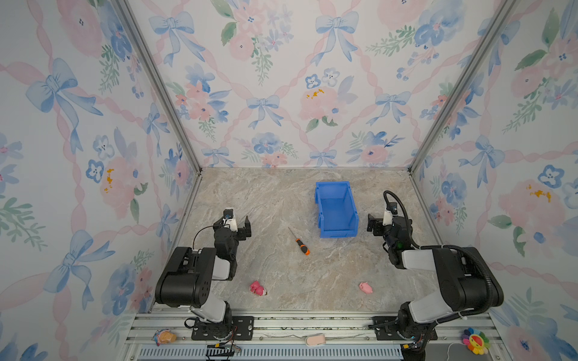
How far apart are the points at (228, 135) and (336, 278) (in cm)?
81.3
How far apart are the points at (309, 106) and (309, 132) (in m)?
0.14
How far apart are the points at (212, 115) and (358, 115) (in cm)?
66.1
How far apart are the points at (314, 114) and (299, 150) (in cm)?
21.7
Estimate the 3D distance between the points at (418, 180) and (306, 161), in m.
0.62
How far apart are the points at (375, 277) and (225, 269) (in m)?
0.57
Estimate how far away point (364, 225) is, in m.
1.02
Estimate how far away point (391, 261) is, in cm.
73.1
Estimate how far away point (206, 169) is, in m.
1.23
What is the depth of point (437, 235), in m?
1.02
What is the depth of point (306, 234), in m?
0.99
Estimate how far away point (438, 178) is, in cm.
105.3
